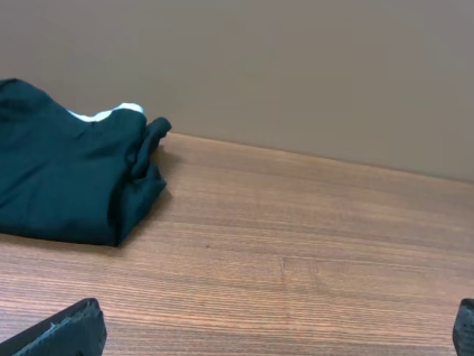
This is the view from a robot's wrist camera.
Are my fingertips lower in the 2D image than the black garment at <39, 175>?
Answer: yes
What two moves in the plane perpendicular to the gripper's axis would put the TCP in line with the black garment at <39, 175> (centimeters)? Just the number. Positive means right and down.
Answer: -23.9, 7.1
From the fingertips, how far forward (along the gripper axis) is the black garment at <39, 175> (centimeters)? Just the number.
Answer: 25.2
